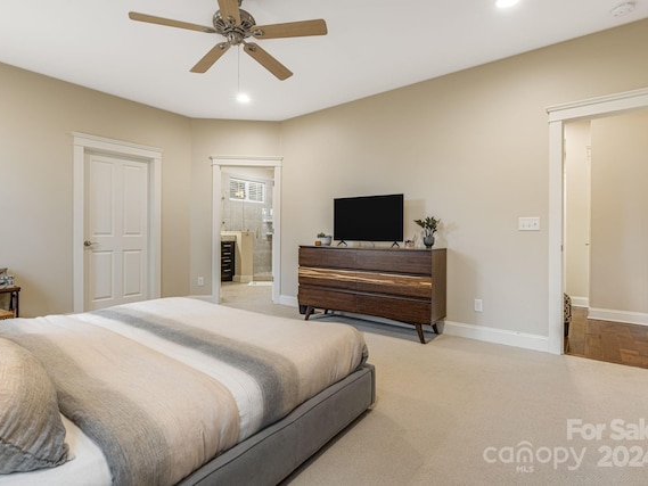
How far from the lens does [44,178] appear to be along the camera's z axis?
12.1ft

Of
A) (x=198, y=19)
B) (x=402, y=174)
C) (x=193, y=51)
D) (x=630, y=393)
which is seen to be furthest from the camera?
(x=402, y=174)

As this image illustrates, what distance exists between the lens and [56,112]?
3.77 metres

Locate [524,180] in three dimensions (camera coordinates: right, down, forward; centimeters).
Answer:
(188, -59, 323)

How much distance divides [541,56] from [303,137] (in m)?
2.91

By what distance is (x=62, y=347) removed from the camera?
1503mm

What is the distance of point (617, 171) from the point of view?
4206 mm

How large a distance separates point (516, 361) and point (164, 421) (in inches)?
112

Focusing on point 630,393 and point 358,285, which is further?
point 358,285

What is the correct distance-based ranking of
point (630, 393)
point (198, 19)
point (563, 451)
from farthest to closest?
1. point (198, 19)
2. point (630, 393)
3. point (563, 451)

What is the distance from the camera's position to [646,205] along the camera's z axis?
3.99 meters

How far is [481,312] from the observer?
3.48 meters

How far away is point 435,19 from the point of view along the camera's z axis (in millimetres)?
2714

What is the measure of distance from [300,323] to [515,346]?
2.35 m

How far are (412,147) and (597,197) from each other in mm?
2516

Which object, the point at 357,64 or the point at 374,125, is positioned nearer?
the point at 357,64

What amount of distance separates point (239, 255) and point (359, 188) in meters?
4.30

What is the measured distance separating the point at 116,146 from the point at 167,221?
1.14 m

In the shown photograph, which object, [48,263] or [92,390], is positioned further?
[48,263]

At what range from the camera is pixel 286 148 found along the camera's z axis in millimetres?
5139

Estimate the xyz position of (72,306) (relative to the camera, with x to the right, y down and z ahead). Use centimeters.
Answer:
(-291, 74, 392)

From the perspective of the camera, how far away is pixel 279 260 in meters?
5.19

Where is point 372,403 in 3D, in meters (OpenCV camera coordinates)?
(0.29, 0.97, 2.06)
